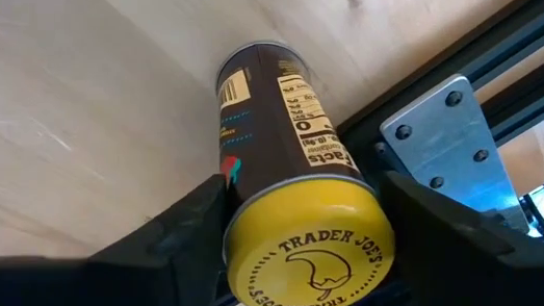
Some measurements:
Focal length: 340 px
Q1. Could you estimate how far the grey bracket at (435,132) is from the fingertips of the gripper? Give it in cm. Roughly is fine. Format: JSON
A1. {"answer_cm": 12}

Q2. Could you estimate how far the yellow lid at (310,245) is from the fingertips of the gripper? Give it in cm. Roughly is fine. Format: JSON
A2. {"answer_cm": 3}

